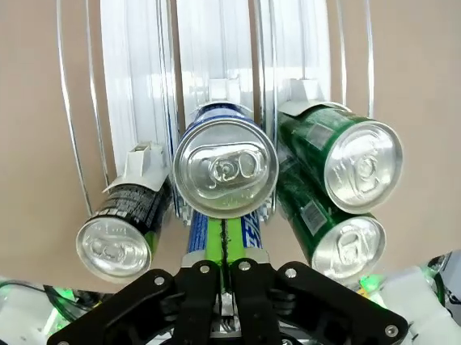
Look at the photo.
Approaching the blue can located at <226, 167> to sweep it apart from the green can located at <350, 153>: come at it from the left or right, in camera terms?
Right.

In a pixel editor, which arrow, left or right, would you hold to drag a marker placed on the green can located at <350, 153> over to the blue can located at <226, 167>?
Left.

